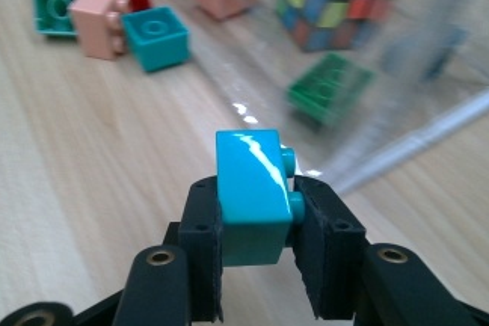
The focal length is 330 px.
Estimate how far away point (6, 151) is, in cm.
16.7
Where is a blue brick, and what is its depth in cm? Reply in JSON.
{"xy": [156, 32], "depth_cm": 20.3}
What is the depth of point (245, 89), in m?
0.206
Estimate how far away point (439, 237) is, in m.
0.163
